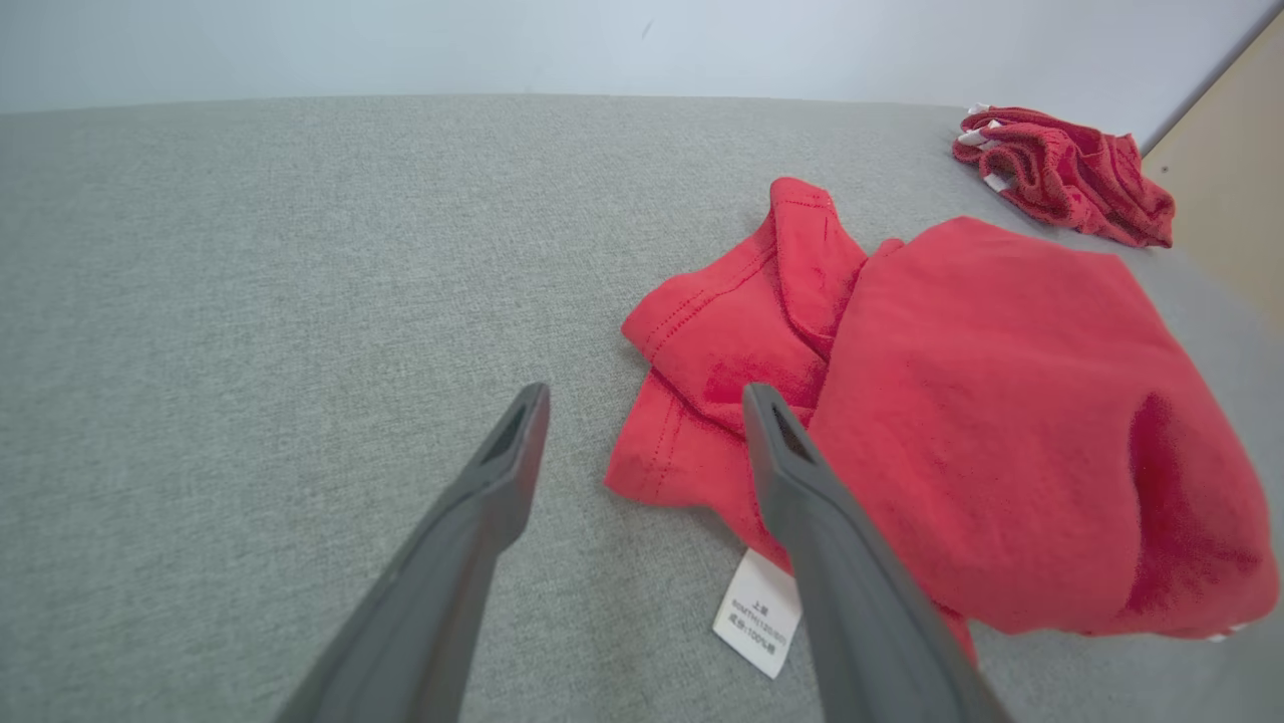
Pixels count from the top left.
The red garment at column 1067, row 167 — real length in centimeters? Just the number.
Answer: 16.6
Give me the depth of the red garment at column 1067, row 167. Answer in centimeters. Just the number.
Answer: 33.7
